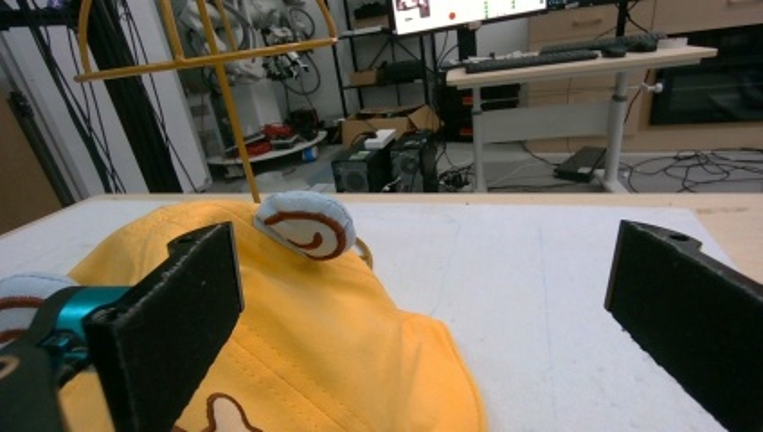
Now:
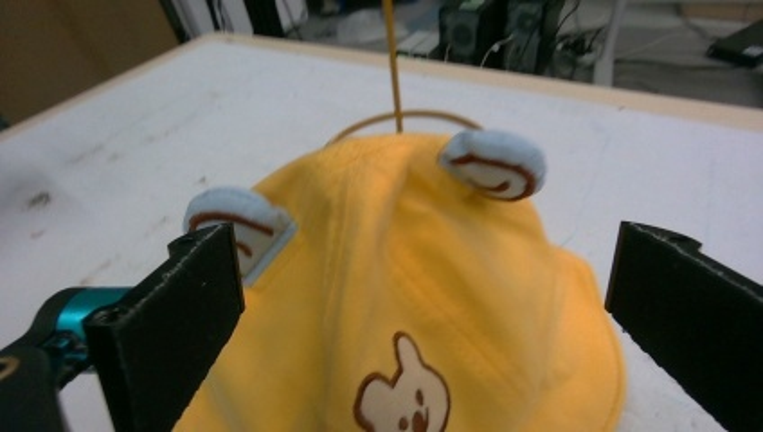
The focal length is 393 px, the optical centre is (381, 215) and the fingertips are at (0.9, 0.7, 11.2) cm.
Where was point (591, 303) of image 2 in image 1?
[449, 357]
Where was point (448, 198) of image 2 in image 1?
[278, 264]
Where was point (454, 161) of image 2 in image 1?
[267, 221]
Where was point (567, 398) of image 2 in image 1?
out of view
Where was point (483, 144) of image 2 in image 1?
[285, 200]
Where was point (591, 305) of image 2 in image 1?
[449, 359]
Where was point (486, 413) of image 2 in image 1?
out of view
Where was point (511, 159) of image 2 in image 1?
[311, 208]
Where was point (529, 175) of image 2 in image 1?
[333, 224]
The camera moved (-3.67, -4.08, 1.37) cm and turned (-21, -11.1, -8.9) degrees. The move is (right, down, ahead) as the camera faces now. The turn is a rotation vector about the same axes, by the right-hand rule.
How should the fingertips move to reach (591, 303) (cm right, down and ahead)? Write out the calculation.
Match in image 1: (449, 357)
Lens distortion: small
Corrected for the turn = (449, 357) rotated by (21, 11.1, 8.9) degrees = (512, 225)
Shift in x = 512 - 591 = -79 px
Pixels from centre = 512 - 381 = 131 px
Depth = (focal length × move right - pixels from centre × move ahead) / shift = (393 × (-3.67) - 131 × 1.37) / (-79) = (-1442.31 - 179.47) / (-79) = -1621.78 / (-79) = 20.5 cm
Right of the camera = (x - centre x) × depth / focal length = (591 - 381) × 20.5 / 393 = 11.0 cm
Down from the camera = (y - centre y) × depth / focal length = (303 - 215) × 20.5 / 393 = 4.6 cm
From the fingertips = (right, down, depth) - fingertips = (11.0, 4.6, 20.5) - (0.9, 0.7, 11.2) = (10.1, 3.9, 9.3) cm
Between the fingers? no
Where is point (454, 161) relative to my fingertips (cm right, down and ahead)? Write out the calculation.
Match in image 1: (267, 221)
Lens distortion: small
Corrected for the turn = (267, 221) rotated by (21, 11.1, 8.9) degrees = (354, 61)
Shift in x = 354 - 454 = -100 px
Pixels from centre = 354 - 381 = -27 px
Depth = (focal length × move right - pixels from centre × move ahead) / shift = (393 × (-3.67) - (-27) × 1.37) / (-100) = (-1442.31 - (-36.99)) / (-100) = -1405.32 / (-100) = 14.1 cm
Right of the camera = (x - centre x) × depth / focal length = (454 - 381) × 14.1 / 393 = 2.6 cm
Down from the camera = (y - centre y) × depth / focal length = (161 - 215) × 14.1 / 393 = -1.9 cm
From the fingertips = (right, down, depth) - fingertips = (2.6, -1.9, 14.1) - (0.9, 0.7, 11.2) = (1.7, -2.6, 2.9) cm
Between the fingers? no
